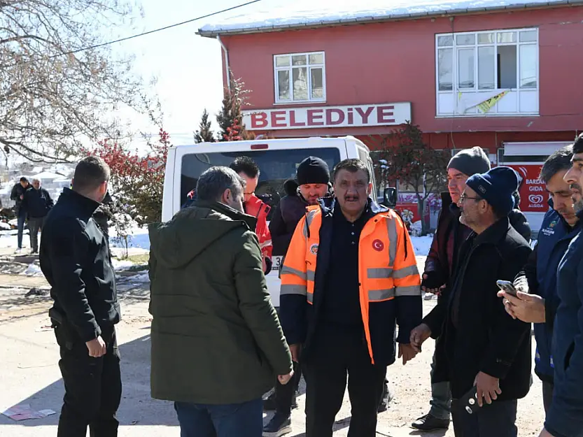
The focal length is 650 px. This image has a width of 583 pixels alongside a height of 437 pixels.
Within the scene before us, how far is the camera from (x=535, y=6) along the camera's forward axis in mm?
19440

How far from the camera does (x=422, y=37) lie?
20.8 meters

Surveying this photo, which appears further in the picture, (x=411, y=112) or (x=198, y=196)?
(x=411, y=112)

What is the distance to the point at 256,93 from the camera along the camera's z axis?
2263 centimetres

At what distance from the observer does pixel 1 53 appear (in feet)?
49.1

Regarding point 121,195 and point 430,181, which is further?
point 430,181

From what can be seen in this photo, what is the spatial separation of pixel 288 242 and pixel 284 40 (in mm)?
18047

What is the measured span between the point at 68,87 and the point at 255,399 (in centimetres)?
1437

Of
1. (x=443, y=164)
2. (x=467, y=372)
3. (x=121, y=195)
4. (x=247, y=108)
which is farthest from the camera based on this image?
(x=247, y=108)

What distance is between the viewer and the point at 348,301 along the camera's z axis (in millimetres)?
3667

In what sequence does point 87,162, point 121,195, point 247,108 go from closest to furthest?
point 87,162 → point 121,195 → point 247,108

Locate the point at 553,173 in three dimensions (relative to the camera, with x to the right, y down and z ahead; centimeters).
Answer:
(146, -25, 359)

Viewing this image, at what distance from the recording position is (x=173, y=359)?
10.5ft

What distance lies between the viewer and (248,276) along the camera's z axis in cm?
313

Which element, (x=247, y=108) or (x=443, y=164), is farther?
(x=247, y=108)

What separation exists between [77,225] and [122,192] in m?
10.2

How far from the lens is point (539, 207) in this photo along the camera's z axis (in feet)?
65.0

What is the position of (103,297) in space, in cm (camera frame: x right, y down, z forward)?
(-114, 48, 400)

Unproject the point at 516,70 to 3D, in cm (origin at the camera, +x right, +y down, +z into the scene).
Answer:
(711, -468, 2043)

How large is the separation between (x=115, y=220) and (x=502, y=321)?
12.0m

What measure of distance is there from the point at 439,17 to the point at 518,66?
2.93 m

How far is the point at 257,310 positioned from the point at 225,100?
15090mm

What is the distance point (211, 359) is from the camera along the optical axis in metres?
3.14
